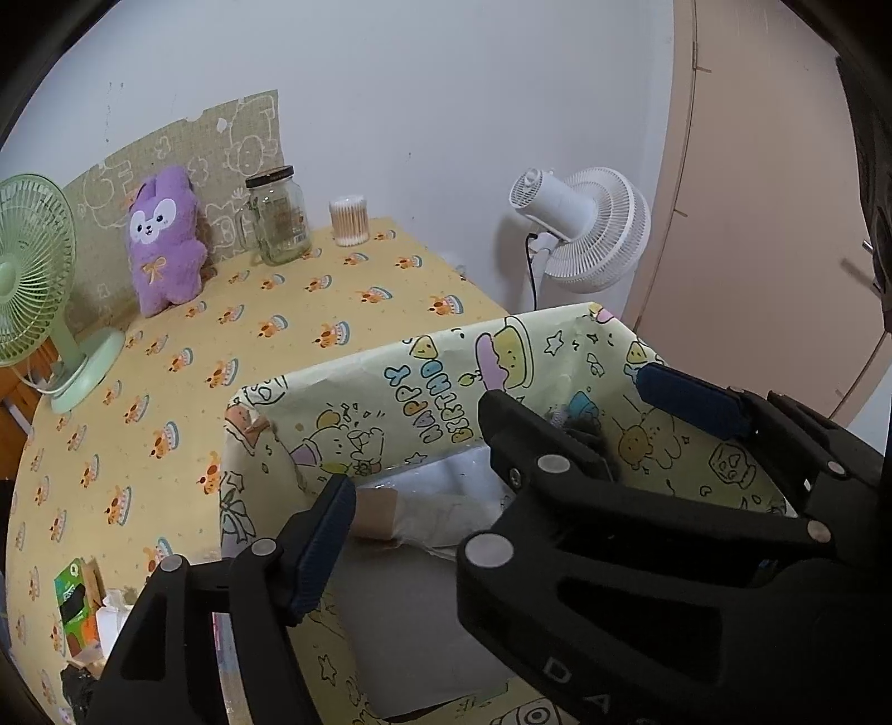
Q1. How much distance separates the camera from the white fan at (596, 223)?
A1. It's roughly 56 cm from the lens.

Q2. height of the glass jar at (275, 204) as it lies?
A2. Its top is 13 cm up.

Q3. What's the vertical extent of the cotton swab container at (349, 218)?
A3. It stands 7 cm high.

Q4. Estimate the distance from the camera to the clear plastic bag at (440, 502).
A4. The camera is 17 cm from the clear plastic bag at (440, 502).

